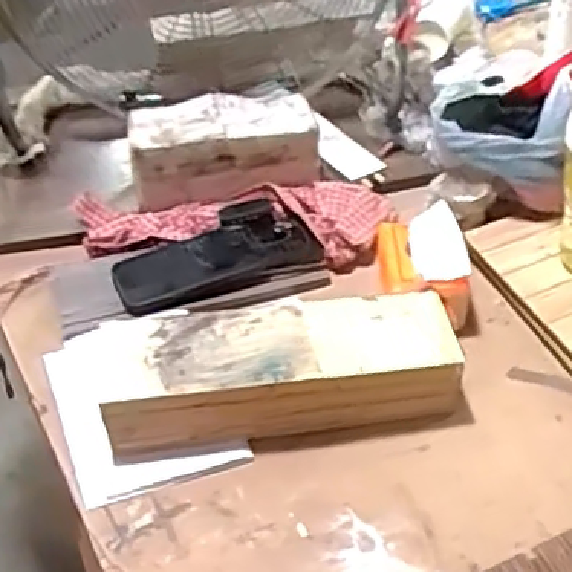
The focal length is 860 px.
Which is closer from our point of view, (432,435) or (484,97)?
(432,435)

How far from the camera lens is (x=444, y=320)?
0.864 metres

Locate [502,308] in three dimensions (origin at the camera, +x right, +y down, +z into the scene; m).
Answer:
(0.254, 0.026, 0.990)

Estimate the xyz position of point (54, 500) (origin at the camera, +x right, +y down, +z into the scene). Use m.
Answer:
(-0.504, 0.473, 1.931)

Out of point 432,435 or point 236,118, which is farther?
point 236,118

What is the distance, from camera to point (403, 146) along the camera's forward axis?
4.045ft

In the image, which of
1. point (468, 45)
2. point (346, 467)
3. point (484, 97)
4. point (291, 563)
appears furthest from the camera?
point (468, 45)

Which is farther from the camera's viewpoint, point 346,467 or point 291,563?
point 346,467

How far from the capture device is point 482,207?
3.478 ft

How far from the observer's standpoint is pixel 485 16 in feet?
5.161

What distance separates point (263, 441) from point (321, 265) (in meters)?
0.280

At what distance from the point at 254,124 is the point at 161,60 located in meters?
0.349

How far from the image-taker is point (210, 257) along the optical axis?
104.2 cm

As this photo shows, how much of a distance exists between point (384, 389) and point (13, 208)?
592mm

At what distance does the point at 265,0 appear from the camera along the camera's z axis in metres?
1.405

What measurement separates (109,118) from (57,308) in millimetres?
414

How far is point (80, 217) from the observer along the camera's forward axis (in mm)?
1116

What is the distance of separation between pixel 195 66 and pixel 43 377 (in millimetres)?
631

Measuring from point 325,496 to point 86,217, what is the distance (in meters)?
0.510

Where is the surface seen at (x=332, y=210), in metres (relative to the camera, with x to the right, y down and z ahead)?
(0.061, -0.096, 1.107)

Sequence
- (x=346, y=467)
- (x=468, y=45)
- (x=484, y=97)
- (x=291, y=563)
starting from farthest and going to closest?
(x=468, y=45) > (x=484, y=97) > (x=346, y=467) > (x=291, y=563)

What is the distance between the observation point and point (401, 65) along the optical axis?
1.215 m

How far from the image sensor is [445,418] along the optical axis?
0.860m
